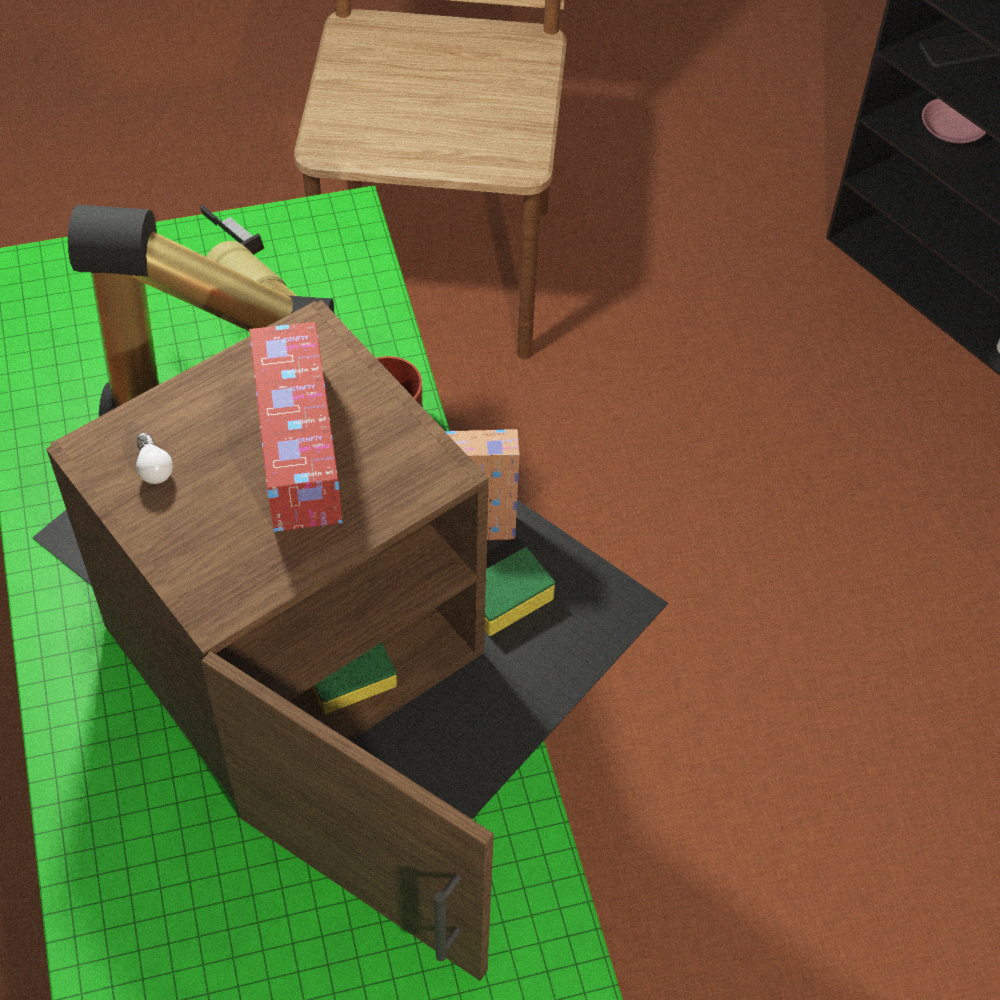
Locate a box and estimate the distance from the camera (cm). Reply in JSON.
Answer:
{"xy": [295, 427], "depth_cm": 166.8}

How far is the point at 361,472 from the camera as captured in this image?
1.732 metres

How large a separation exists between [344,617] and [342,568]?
0.583 feet

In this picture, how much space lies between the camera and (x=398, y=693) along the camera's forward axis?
197.5 centimetres

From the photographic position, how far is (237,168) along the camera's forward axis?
11.369 ft

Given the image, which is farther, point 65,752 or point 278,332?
point 65,752

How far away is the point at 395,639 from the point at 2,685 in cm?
102.5

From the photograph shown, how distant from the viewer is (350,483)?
1723 millimetres

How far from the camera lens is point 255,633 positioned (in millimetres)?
1818

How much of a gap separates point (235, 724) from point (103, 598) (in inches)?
13.55

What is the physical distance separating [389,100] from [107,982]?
167.3cm

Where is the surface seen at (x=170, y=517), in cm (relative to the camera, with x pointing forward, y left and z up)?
(169.4, 33.3, -1.8)

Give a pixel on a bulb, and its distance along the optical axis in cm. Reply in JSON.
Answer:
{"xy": [152, 461], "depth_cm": 169.1}

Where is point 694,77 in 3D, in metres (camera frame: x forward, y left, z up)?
(3.658, -0.424, 0.922)

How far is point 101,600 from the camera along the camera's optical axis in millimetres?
1953

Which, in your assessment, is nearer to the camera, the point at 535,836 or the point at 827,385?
the point at 535,836

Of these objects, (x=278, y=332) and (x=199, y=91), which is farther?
(x=199, y=91)

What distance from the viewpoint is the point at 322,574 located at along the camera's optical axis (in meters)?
1.659

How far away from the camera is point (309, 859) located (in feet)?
6.052
